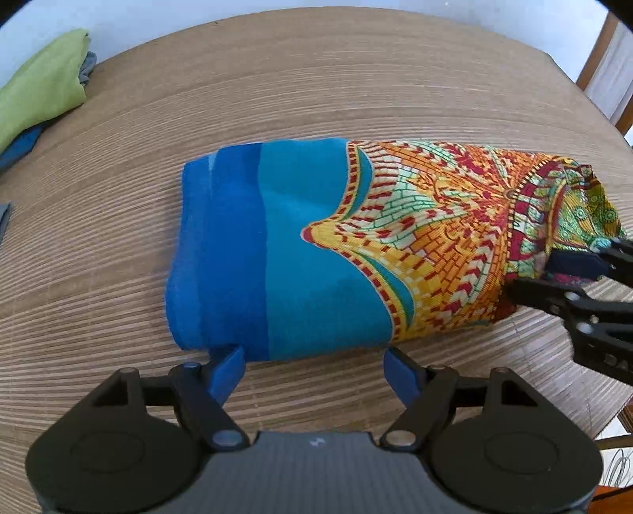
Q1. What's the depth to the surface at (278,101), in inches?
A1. 11.1 in

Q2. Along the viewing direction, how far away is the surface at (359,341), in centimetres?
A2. 16.4 cm

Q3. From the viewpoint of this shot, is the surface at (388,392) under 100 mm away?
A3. No

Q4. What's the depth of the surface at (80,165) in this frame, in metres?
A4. 0.257 m

